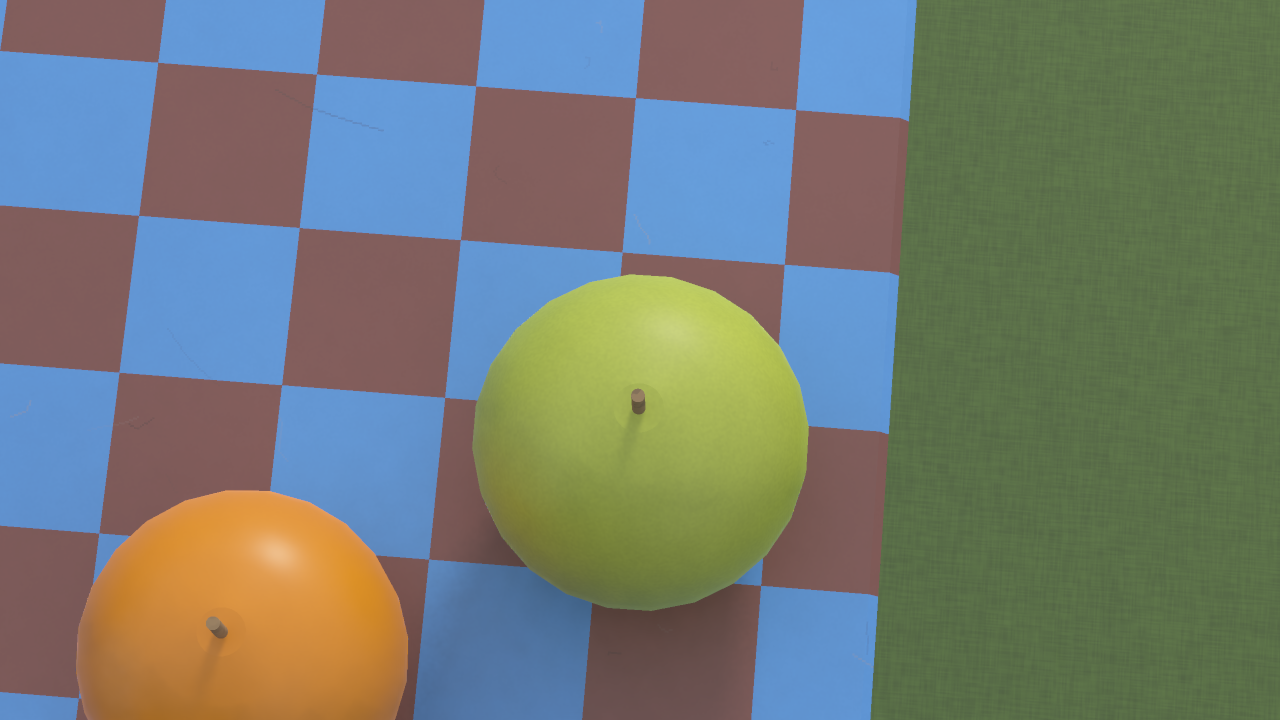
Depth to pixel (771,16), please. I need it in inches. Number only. 25.3
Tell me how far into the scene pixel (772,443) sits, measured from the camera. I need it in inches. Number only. 22.5
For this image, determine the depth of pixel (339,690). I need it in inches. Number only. 22.1
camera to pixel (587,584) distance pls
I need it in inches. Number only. 22.7
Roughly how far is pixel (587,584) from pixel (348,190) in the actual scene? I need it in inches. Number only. 4.3
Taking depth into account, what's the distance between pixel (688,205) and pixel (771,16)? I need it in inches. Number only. 1.8
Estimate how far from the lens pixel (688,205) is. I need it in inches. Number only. 25.0
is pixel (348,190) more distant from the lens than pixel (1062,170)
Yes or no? No.
